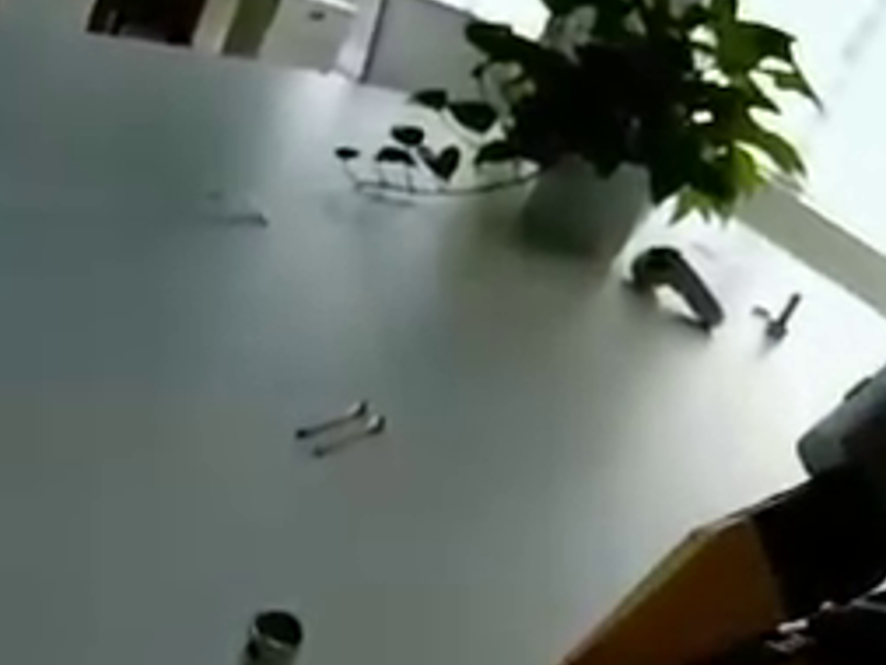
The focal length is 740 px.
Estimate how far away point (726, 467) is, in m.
0.535
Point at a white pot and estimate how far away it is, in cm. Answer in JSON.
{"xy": [583, 211], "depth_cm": 83.5}
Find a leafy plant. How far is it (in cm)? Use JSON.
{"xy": [653, 85], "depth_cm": 75.9}
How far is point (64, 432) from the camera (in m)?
0.263
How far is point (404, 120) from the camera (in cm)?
110.5
